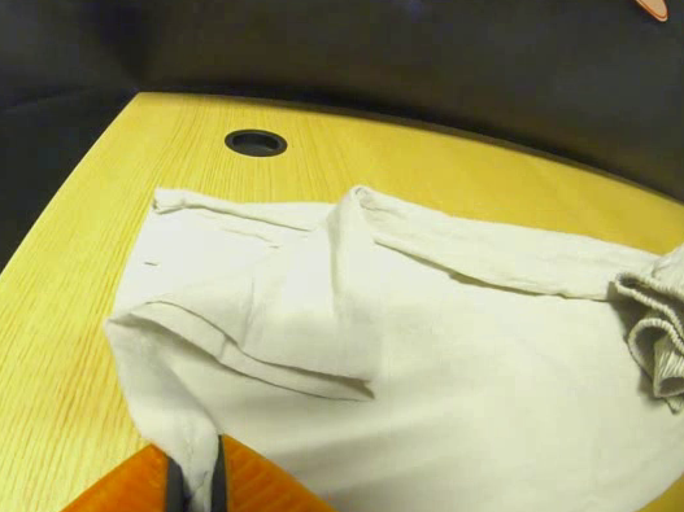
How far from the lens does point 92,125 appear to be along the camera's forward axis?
374 millimetres

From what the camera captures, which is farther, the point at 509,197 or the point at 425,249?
the point at 509,197

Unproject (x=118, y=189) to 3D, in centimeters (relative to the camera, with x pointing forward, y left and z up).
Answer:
(26.0, 15.5, 5.6)

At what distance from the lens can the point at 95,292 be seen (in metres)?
0.186

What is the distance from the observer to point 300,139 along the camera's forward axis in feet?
1.249

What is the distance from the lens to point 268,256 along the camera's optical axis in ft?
0.726

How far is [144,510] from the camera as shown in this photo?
0.079 m

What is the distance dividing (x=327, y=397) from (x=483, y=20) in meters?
0.429

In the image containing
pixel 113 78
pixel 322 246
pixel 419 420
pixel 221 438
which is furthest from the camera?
pixel 113 78

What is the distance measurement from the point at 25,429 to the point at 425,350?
187mm

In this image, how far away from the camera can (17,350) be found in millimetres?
144

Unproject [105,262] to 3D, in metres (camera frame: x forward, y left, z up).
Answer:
(0.205, 0.131, -0.004)

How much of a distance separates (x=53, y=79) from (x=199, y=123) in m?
0.166

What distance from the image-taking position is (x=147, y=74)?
37.3 cm

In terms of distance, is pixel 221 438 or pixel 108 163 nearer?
pixel 221 438

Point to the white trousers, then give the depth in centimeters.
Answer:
(410, 367), 18.9 centimeters

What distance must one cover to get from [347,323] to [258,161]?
0.197m

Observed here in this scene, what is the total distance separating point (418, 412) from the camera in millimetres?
171
